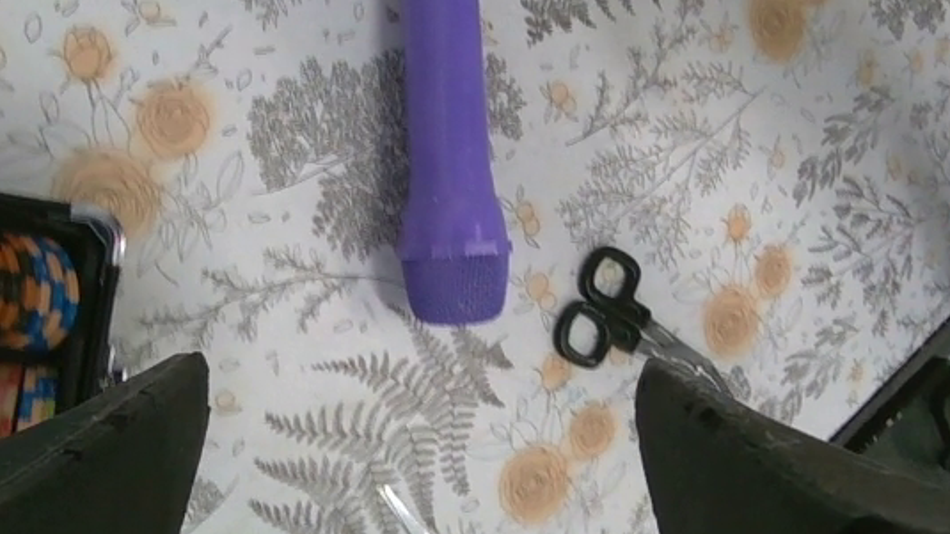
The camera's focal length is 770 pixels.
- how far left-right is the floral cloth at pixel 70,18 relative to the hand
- 13.3 centimetres left
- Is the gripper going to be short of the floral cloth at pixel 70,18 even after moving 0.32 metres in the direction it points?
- no
